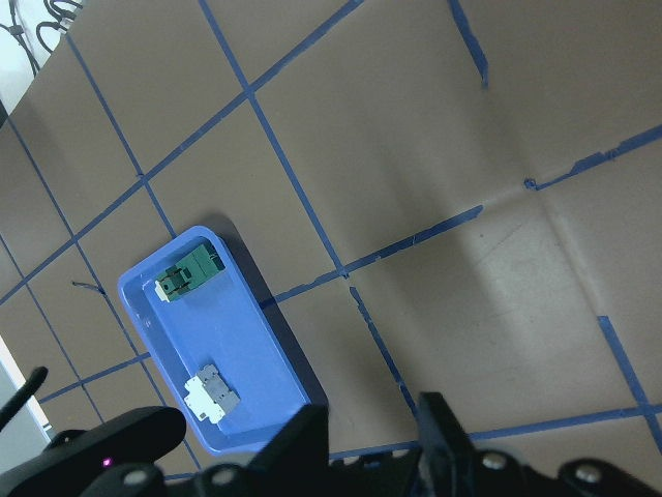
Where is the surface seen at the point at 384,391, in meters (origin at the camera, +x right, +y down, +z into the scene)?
(0.063, 0.178, 0.598)

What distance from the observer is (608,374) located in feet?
1.50

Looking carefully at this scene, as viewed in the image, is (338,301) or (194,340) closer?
(338,301)

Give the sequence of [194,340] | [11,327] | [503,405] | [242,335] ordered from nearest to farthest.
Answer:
[503,405], [242,335], [194,340], [11,327]

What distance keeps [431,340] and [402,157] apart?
0.676 ft

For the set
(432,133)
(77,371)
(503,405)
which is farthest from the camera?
(77,371)

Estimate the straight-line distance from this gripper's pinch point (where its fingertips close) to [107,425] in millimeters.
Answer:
146

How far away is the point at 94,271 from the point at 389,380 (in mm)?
552

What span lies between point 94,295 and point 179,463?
0.34 meters

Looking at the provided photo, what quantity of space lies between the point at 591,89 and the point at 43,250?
0.91m

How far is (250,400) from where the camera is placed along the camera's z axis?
2.381 feet

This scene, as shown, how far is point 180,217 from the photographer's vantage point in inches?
26.91

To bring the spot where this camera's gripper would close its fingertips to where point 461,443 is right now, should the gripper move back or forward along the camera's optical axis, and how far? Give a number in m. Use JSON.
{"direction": "back", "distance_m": 0.036}

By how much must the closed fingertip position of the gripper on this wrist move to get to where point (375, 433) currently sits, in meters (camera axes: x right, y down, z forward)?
(0.044, 0.182, 0.465)

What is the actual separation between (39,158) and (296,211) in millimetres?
517

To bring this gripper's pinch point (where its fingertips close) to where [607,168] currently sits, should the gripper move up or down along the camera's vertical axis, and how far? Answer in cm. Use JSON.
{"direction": "up", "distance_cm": 12.6}

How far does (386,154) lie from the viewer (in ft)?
1.65

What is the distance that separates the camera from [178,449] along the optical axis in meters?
0.87

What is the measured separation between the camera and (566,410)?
0.49 m

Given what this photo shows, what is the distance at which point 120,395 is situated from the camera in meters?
0.91

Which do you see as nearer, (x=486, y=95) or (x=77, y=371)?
(x=486, y=95)

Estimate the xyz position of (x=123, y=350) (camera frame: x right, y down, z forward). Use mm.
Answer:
(-375, 182, 860)

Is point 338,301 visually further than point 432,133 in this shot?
Yes

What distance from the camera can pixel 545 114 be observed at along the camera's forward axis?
0.42 meters

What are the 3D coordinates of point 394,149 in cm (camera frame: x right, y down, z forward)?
(6.3, -10.2, 49.6)

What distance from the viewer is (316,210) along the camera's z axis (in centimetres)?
56.7

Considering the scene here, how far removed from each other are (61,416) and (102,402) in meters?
0.20
